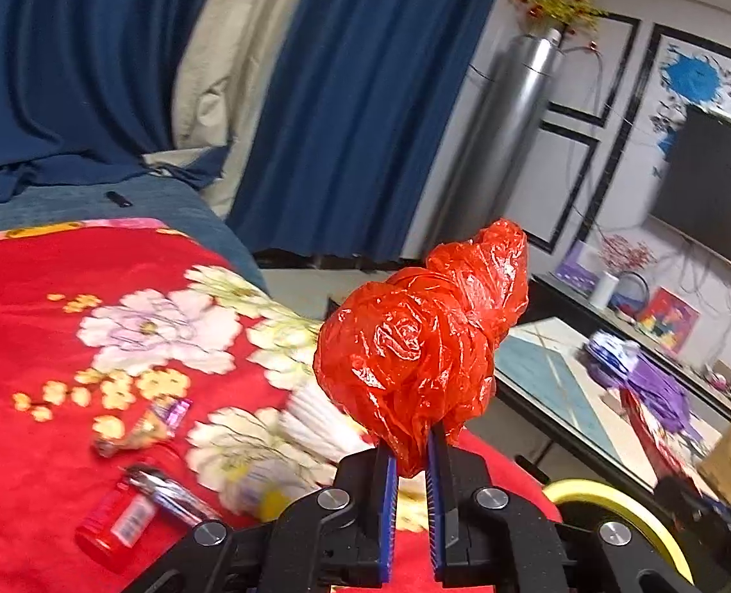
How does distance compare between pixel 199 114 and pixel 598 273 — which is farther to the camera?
pixel 598 273

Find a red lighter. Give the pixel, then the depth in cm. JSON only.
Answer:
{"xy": [116, 518], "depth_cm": 15.9}

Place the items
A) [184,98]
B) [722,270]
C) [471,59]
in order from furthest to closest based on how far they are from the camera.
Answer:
1. [471,59]
2. [722,270]
3. [184,98]

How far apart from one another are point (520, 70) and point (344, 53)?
42.82 inches

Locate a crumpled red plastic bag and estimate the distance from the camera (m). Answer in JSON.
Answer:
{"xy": [421, 348], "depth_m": 0.104}

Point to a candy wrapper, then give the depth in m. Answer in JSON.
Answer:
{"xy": [145, 428], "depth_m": 0.236}

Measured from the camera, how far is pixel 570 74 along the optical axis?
2.062 m

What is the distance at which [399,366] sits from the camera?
10.2 centimetres

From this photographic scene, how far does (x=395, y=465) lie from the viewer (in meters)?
0.091

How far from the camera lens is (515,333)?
109.3 cm

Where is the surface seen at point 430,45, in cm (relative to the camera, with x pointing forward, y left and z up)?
(183.5, -31.4, 139.4)

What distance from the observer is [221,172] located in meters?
1.452

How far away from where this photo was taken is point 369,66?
1.718 meters

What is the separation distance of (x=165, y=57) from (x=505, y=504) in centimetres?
167.2

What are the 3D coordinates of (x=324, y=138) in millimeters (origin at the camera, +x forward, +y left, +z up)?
(1815, 213, 773)

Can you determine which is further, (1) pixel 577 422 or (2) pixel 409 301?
(1) pixel 577 422

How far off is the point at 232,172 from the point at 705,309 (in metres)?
2.492

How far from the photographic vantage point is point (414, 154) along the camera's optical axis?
212.1 centimetres

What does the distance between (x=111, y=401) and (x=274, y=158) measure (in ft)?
5.357

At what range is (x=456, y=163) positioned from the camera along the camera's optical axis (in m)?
2.487
